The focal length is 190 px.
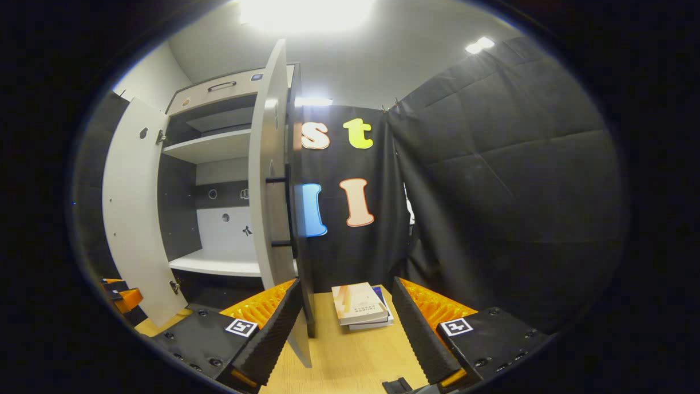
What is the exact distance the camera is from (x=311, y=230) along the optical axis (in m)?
0.91

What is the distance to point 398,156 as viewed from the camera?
1201 mm

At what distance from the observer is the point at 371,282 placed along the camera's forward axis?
104.1 cm

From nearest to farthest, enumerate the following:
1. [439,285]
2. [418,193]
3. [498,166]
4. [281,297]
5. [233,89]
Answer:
[281,297]
[233,89]
[498,166]
[439,285]
[418,193]

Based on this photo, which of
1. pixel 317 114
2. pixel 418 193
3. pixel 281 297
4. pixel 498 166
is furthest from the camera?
pixel 317 114

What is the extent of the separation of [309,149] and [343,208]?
0.46m

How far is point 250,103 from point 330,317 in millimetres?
1056

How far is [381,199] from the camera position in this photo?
1.15 metres

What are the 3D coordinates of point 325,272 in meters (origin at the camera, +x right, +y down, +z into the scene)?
(-0.139, 0.498, 0.972)

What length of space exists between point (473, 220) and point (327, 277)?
2.788 ft

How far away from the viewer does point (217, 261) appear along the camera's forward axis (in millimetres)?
492

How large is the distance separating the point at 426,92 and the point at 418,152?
0.45 metres

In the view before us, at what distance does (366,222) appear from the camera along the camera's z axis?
3.586 feet

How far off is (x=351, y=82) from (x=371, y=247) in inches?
60.11

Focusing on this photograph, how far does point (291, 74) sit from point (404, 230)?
1.15 metres

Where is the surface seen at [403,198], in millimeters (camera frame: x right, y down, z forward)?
(351, 9, 1156)

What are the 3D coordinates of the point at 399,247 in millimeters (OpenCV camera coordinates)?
(326, 368, 1121)

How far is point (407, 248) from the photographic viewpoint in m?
1.13

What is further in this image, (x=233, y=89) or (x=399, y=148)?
(x=399, y=148)

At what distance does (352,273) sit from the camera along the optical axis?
3.340ft

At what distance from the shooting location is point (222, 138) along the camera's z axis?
0.47m

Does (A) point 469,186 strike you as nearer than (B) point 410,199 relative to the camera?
Yes

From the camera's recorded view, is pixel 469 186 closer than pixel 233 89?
No
